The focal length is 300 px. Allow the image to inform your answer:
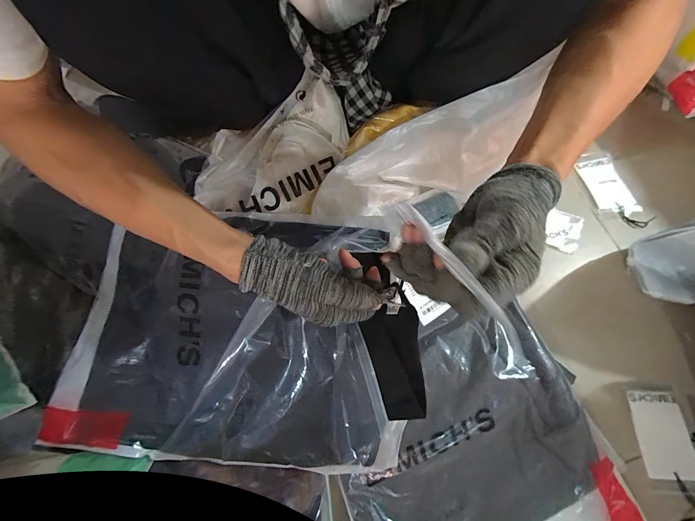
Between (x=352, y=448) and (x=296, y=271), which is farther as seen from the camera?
(x=352, y=448)

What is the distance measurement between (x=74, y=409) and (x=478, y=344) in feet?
1.762

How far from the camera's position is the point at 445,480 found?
1.214ft

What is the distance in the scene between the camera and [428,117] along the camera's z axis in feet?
1.013

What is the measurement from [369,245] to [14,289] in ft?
1.624

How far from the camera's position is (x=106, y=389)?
0.394 metres

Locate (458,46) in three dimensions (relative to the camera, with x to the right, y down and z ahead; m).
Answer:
(0.086, -0.165, 0.231)

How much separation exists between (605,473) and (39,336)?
761 mm

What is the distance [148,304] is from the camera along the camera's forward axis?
0.396 m

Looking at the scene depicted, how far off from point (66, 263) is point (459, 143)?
0.556 metres

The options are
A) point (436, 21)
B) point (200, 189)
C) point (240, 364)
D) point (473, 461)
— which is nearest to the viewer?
point (436, 21)

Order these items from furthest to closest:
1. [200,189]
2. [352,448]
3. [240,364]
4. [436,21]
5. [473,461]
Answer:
[200,189] → [473,461] → [240,364] → [352,448] → [436,21]

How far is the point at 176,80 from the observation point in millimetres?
409

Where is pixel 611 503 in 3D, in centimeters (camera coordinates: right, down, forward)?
(32.2, 29.7, 36.6)

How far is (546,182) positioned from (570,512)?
0.406 meters

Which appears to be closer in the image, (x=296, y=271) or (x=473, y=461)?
(x=296, y=271)

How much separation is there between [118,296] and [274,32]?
0.478 m

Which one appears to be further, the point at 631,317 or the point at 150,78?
the point at 631,317

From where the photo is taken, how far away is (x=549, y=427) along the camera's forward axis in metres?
0.379

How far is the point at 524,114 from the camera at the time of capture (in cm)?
34.3

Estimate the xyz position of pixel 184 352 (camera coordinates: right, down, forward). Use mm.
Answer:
(-199, 113, 368)

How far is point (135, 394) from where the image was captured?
0.386 meters

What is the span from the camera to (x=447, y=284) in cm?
19.2
